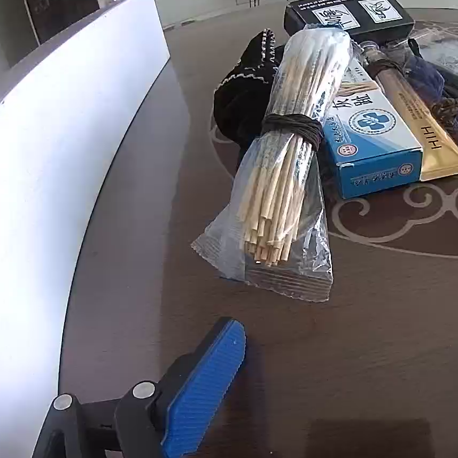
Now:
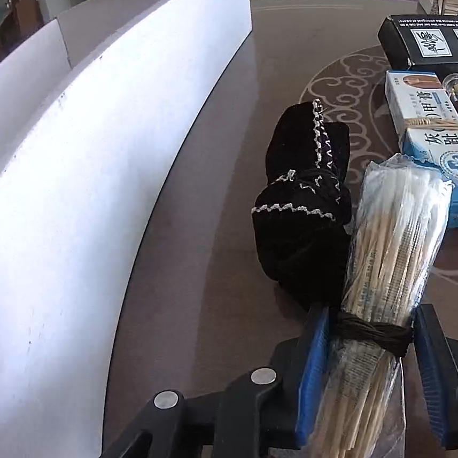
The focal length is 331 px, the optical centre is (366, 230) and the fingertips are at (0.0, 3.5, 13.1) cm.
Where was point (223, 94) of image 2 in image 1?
[150, 112]
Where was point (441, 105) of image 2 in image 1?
[351, 72]
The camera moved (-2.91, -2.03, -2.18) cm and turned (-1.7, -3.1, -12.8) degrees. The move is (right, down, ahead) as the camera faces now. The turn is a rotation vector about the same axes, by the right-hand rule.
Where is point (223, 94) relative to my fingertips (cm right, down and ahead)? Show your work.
Same point in image 1: (150, 112)
Lens distortion: too large to triangulate
Depth by eye ≈ 25.2 cm
Right of the camera ≈ -12.5 cm
Down from the camera ≈ -11.8 cm
From the fingertips = (right, down, depth) - fingertips = (-12.5, -11.8, 25.2) - (0.0, 3.5, 13.1) = (-12.5, -15.3, 12.1) cm
Would closing now pinch that exact spot? no
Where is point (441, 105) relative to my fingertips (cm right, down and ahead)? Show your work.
Same point in image 1: (351, 72)
Lens distortion: too large to triangulate
Depth by eye ≈ 22.2 cm
Right of the camera ≈ 5.4 cm
Down from the camera ≈ -9.0 cm
From the fingertips = (right, down, depth) - fingertips = (5.4, -9.0, 22.2) - (0.0, 3.5, 13.1) = (5.4, -12.5, 9.1) cm
Would closing now pinch that exact spot? no
